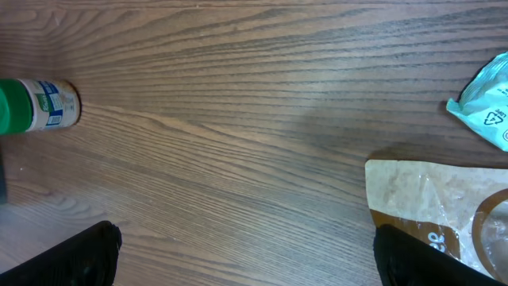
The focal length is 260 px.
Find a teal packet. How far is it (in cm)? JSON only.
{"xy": [486, 98], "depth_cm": 17.3}
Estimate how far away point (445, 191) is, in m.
0.186
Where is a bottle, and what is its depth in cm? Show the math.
Location: (40, 106)
Edge pixels: (40, 80), (40, 129)
Apparent size = 129 - 80 = 49 px
Real size ≈ 6.3 cm
Depth = focal length · real size / apparent size = 260 · 6.3 / 49 = 33.4 cm
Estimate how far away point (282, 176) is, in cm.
26.4
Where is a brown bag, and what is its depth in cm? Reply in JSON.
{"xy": [444, 206], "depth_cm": 18.4}
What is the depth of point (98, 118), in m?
0.358
